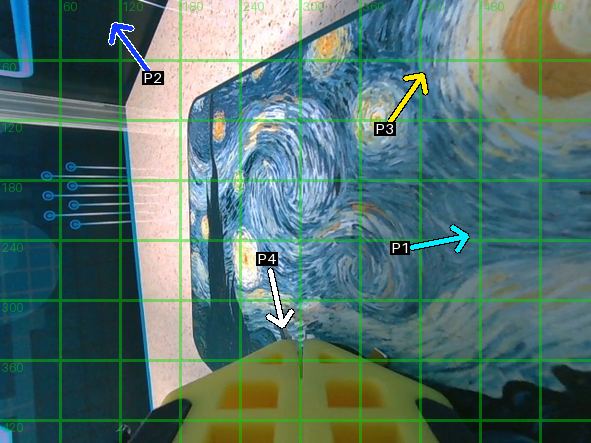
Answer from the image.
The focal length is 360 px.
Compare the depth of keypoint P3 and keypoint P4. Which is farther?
keypoint P4
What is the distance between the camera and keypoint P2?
49.6 cm
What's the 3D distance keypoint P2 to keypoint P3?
56.7 cm
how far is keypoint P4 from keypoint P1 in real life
6.7 cm
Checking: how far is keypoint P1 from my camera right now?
6.3 cm
